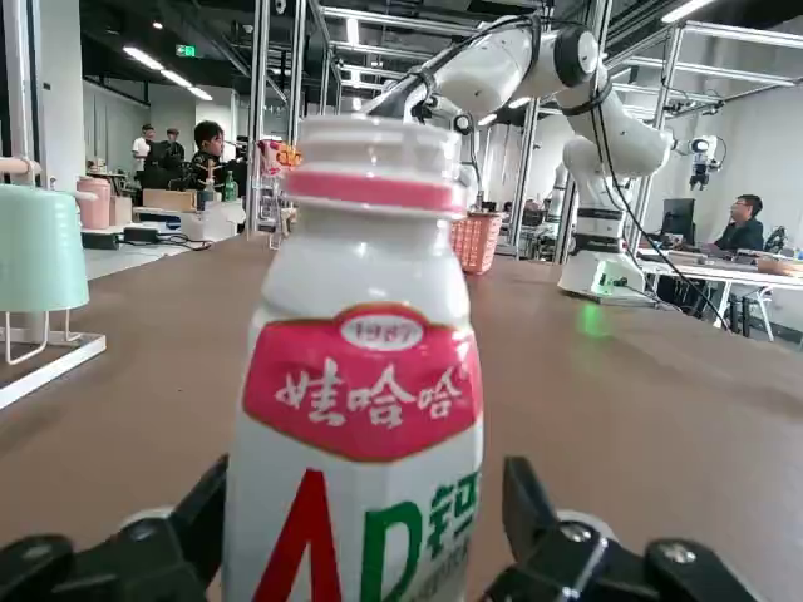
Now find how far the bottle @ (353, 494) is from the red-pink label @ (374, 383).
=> 2.3 cm
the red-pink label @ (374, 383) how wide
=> 3.0 cm
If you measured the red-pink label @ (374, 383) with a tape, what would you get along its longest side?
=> 4.9 cm
